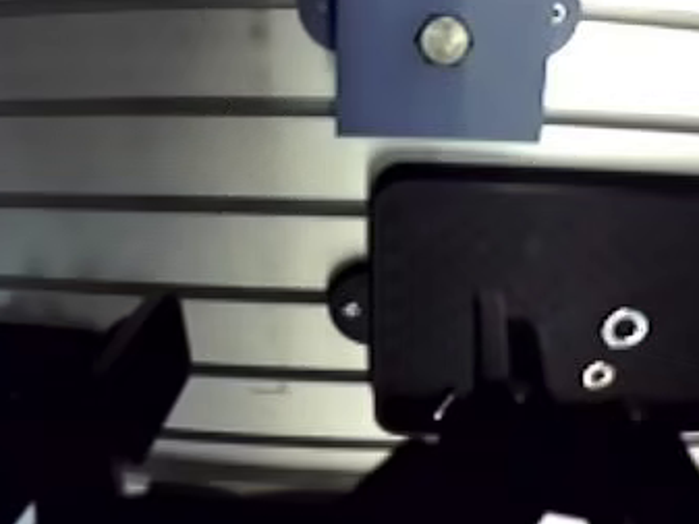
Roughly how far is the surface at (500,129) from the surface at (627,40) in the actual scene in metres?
About 0.095 meters, straight-line.
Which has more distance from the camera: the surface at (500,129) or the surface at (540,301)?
I think the surface at (540,301).
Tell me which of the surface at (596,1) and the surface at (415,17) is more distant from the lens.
Looks like the surface at (596,1).
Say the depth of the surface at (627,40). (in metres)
I'd estimate 0.324 meters.
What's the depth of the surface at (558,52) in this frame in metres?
Depth: 0.330 meters.
